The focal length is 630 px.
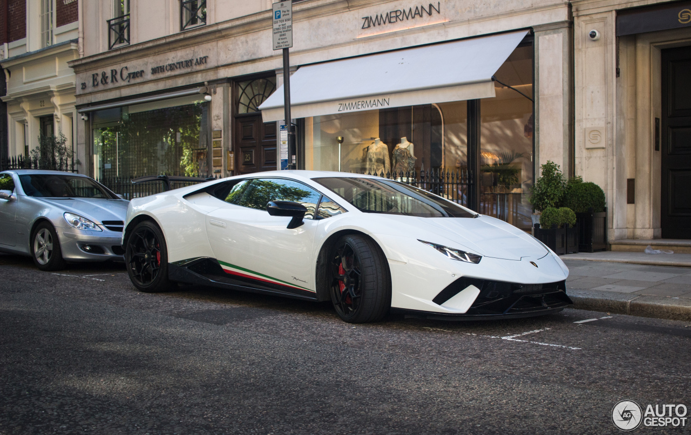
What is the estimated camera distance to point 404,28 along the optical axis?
42.5ft

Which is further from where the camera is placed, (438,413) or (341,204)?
(341,204)

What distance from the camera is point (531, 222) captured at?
37.9 feet

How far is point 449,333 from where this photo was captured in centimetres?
471

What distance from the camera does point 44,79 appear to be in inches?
855

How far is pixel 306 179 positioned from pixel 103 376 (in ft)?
8.85

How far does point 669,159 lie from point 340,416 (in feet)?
32.0

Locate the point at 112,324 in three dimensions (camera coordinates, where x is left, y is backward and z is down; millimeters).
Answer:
(1865, -5016, 854)

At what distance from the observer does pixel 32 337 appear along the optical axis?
4.55 meters

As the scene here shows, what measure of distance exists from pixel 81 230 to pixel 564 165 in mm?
7836

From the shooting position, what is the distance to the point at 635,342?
14.7 ft

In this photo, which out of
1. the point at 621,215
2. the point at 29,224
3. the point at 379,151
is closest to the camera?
the point at 29,224

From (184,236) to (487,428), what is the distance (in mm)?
4203

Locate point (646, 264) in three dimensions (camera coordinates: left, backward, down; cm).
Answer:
(-408, -850, 63)

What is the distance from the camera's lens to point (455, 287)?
453 cm

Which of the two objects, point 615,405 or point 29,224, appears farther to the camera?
point 29,224

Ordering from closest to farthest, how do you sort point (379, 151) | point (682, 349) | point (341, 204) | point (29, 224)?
point (682, 349) → point (341, 204) → point (29, 224) → point (379, 151)

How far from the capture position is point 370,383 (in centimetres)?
345

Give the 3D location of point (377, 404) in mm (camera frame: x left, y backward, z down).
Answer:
(-160, -3113, 930)

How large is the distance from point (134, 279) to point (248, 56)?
10114 millimetres

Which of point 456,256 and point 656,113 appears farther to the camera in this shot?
point 656,113

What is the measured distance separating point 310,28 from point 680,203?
8.66 metres

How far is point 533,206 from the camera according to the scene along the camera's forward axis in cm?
1048
